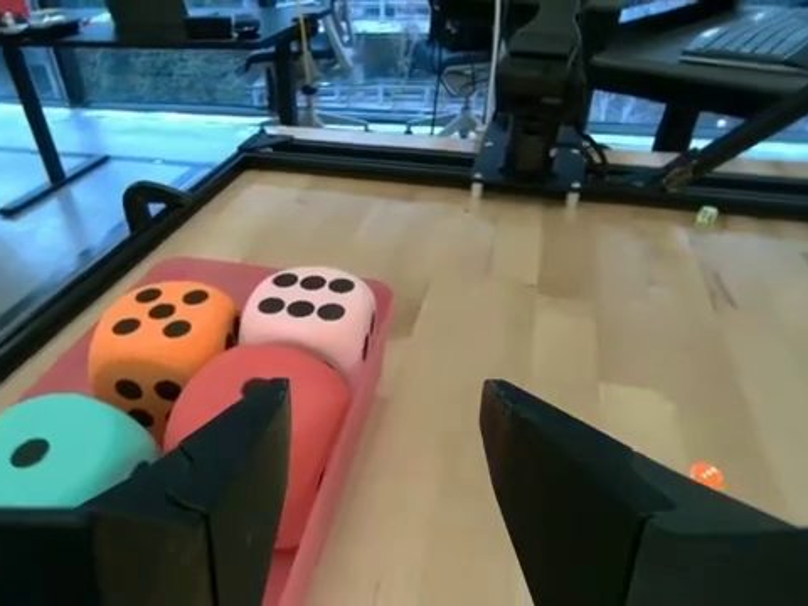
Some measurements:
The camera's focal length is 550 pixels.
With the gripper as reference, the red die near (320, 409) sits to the left.
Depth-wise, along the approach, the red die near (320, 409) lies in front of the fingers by 0.13 m.
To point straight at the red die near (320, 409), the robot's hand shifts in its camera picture down.
